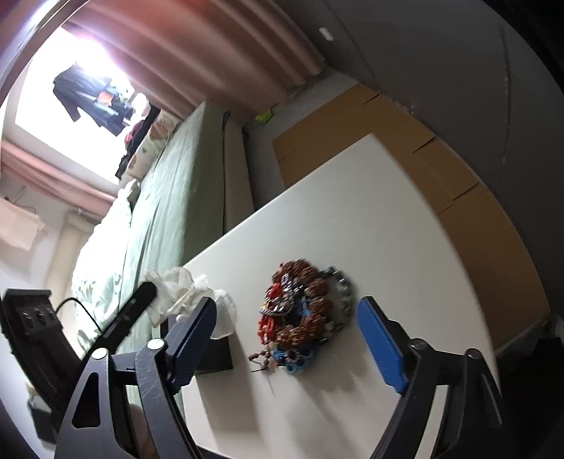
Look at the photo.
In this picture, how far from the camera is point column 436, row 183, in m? 0.563
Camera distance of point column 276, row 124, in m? 1.317
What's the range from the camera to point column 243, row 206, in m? 0.857
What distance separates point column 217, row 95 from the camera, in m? 1.215
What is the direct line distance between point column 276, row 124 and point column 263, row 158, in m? 0.302
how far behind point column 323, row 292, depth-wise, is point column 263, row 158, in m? 1.051
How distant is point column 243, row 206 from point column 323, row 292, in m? 0.722
